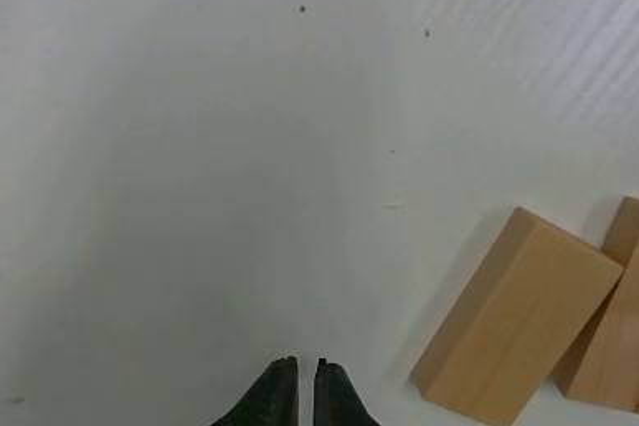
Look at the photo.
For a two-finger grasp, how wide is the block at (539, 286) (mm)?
27 mm
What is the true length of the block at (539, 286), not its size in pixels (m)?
0.05 m
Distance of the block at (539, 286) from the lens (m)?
0.15 m
